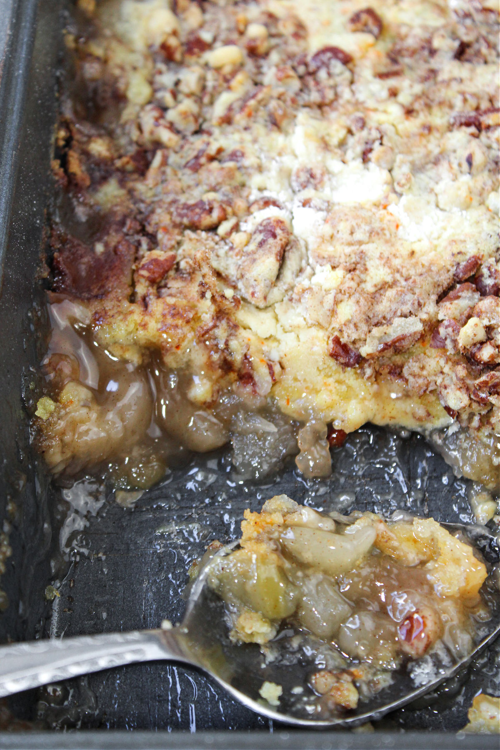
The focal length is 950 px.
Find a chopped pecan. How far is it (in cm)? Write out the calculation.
Pixel: (255, 258)
Edges: (237, 286), (281, 218)
Size in pixels = √((281 - 237)² + (286 - 218)²) = 81 px
Physical size ≈ 2.0 cm
Distance from the camera = focal length · physical size / size in pixels = 950 · 2.0 / 81 = 23.5 cm
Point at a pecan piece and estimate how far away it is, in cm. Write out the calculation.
Pixel: (392, 337)
Edges: (360, 350), (422, 325)
Size in pixels = √((422 - 360)² + (350 - 325)²) = 67 px
Physical size ≈ 1.7 cm
Distance from the camera = focal length · physical size / size in pixels = 950 · 1.7 / 67 = 24.1 cm
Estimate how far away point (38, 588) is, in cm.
22.4
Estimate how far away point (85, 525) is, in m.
0.24
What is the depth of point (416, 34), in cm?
27.7
